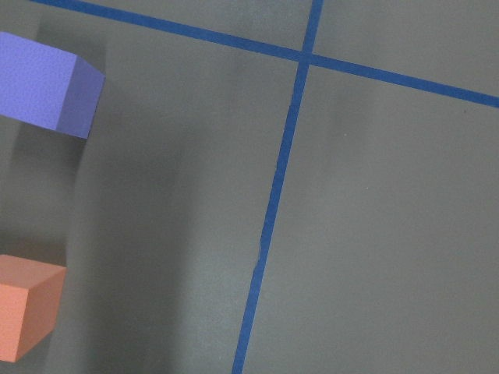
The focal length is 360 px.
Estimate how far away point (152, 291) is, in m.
0.34
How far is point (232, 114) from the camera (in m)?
0.34
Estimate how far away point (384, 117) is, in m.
0.35
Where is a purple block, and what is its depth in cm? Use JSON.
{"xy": [51, 89], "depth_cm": 27.2}
